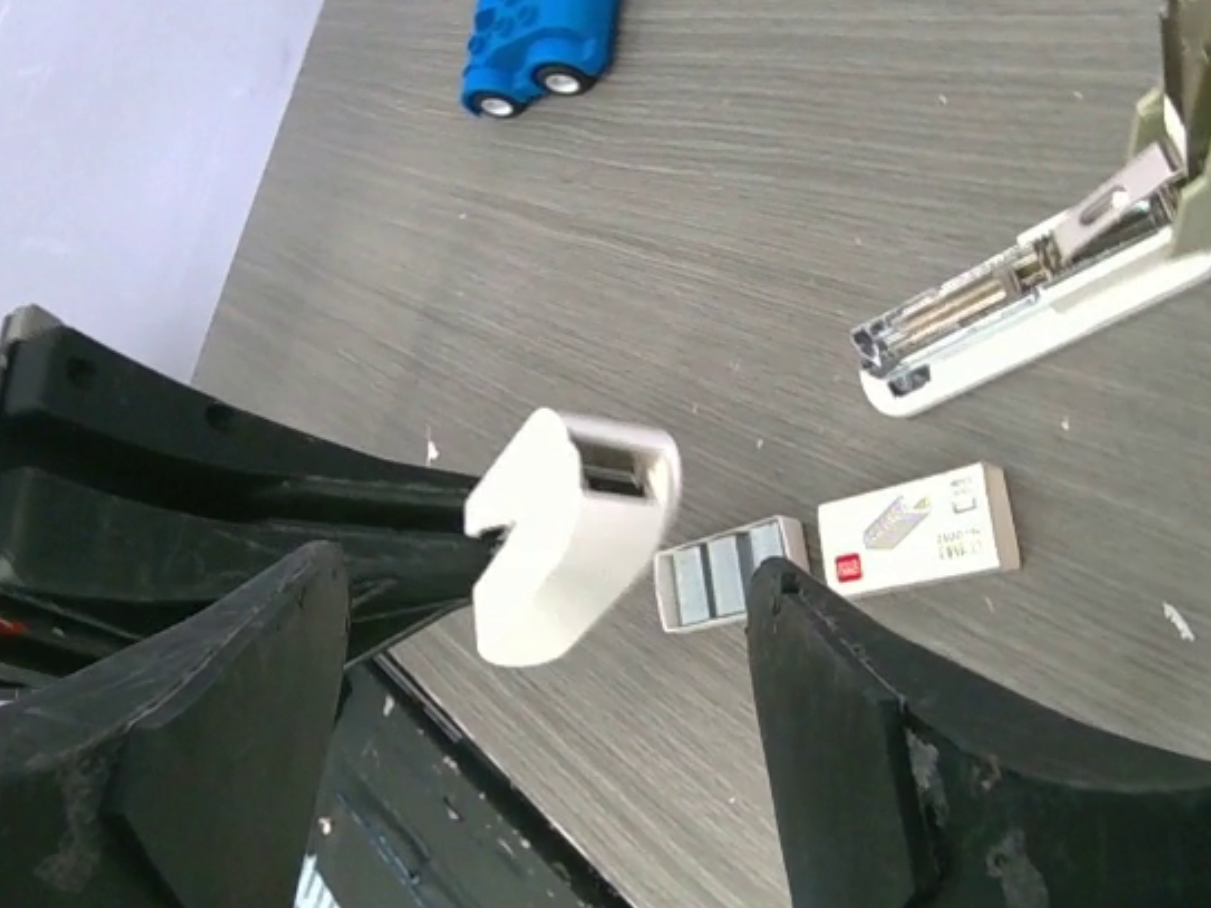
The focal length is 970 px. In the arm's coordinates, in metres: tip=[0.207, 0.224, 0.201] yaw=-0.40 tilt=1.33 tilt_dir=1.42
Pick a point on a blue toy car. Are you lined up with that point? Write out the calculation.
Blue toy car: pixel (540, 43)
Spot straight below the gripper: (1015, 679)
Offset right in the image ≈ -0.149 m
Offset up in the image ≈ 0.292 m
Image right, in the arm's axes = (cos(yaw), sin(yaw)) = (cos(-0.40), sin(-0.40)) = (0.921, -0.389)
Image up, in the arm's axes = (-sin(yaw), cos(yaw)) = (0.389, 0.921)
Move = offset right · image right + offset up · image up = -0.149 · (0.921, -0.389) + 0.292 · (0.389, 0.921) = (-0.024, 0.327) m
Goal = tip + move = (0.207, 0.224) + (-0.024, 0.327) = (0.183, 0.551) m
Length of the move = √((-0.024)² + 0.327²) = 0.328 m
Lined up (within 0.02 m)? 0.328 ≥ 0.02, so no
